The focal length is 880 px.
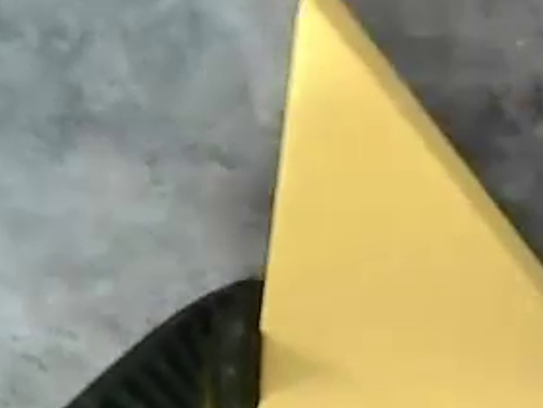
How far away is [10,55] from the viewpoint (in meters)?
0.120

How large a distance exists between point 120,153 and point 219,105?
0.016m

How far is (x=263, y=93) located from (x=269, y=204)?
0.055ft

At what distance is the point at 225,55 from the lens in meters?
0.115

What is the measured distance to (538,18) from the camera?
0.104 metres

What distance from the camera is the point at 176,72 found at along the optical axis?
0.117 m

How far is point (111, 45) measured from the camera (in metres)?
0.117

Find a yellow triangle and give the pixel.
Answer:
(391, 349)

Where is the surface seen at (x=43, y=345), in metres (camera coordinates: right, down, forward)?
(-0.036, 0.022, 0.144)

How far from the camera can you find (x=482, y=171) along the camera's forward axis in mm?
117

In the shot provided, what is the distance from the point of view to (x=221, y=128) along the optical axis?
0.120 metres

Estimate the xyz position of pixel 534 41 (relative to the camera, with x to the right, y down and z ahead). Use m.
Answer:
(0.033, -0.020, 0.106)

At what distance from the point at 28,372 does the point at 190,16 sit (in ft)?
0.221

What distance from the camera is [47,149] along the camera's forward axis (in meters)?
0.126

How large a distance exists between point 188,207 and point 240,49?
1.01 inches
